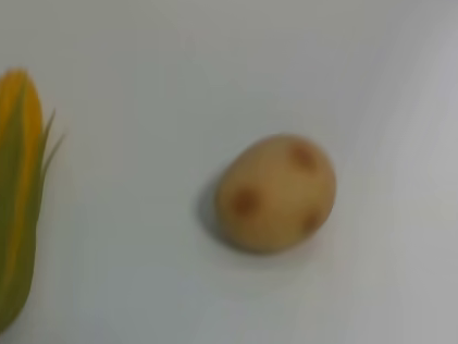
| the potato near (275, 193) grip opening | 7.4 cm |
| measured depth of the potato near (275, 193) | 37.4 cm |
